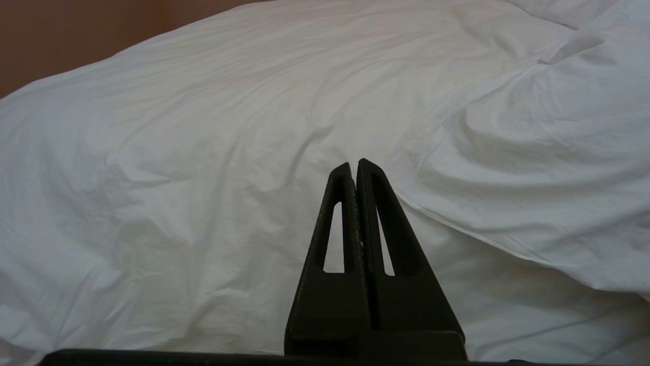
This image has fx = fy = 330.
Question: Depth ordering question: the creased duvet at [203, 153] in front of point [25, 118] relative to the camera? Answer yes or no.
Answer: yes

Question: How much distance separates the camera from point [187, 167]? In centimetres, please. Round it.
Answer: Point [187, 167] sits about 46 centimetres away.

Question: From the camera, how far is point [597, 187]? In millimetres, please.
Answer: 352 millimetres, roughly.

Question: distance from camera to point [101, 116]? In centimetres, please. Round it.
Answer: Close to 53 centimetres.

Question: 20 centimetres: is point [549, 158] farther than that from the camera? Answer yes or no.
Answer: yes

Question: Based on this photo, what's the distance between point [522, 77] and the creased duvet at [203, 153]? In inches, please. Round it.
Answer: ~17 inches

